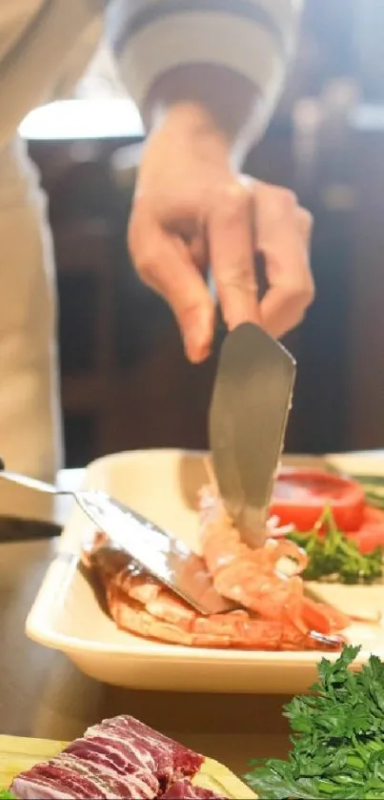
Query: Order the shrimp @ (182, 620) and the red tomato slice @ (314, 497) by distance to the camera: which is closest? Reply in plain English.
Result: The closer one is the shrimp.
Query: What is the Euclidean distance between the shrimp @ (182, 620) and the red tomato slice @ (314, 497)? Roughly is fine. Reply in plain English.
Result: Just about 10 inches.
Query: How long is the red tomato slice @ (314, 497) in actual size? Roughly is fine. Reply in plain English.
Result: I make the red tomato slice @ (314, 497) about 3 inches.
